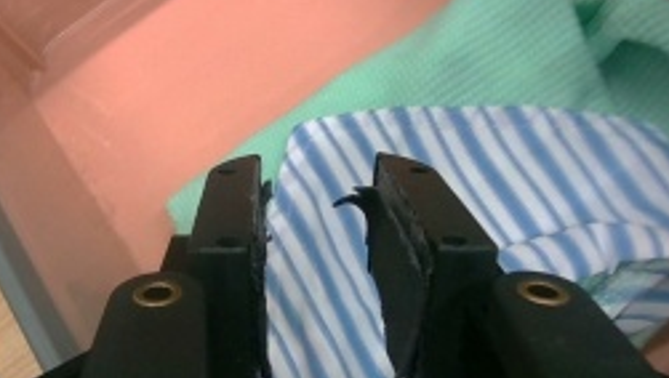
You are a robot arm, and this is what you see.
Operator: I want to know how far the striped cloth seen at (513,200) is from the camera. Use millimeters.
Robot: Approximately 174 mm.
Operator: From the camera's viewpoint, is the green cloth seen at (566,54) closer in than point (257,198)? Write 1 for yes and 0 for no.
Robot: 0
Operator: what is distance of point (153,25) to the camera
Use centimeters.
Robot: I'd say 25 cm.
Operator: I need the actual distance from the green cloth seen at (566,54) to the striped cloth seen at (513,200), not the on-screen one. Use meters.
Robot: Looks like 0.06 m.
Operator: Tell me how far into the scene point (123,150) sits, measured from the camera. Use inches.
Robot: Looks like 9 in.
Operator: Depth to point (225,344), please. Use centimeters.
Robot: I'd say 8 cm.
